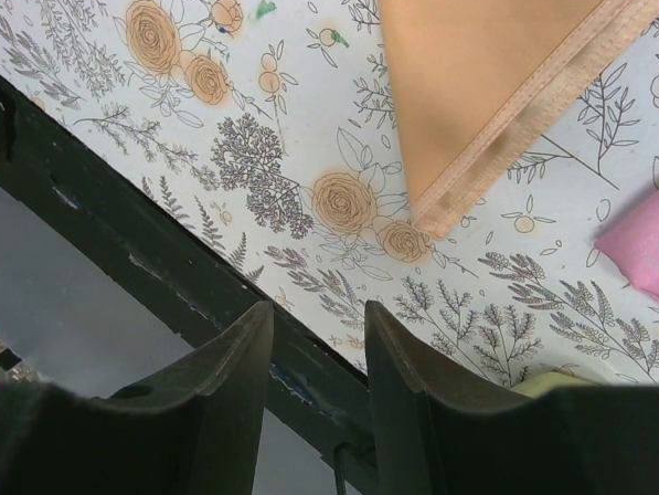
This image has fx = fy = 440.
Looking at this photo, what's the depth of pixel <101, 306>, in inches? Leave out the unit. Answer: 17.8
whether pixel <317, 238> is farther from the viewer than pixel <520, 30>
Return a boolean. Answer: true
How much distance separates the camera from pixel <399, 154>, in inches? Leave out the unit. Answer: 8.8
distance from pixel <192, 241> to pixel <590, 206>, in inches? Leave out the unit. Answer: 10.4
